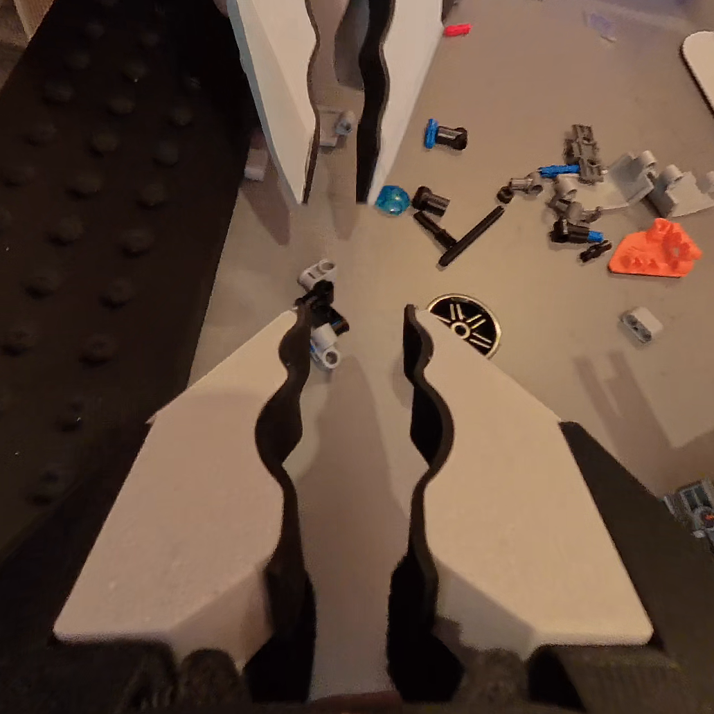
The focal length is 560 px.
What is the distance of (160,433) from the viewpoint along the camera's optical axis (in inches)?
3.57

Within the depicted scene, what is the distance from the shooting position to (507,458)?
0.087 metres

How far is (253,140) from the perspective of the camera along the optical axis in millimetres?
257

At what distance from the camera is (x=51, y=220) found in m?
0.196

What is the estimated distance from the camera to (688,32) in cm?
36.8

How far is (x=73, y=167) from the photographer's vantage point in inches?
8.20

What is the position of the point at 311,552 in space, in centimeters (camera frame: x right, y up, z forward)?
(-1.4, -6.3, 17.9)

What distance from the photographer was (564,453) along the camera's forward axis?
88 mm

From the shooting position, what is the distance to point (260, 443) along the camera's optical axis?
0.091 meters

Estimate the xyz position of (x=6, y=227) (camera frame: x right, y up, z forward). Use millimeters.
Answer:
(-120, 44, 192)

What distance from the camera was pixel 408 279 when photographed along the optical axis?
237 mm
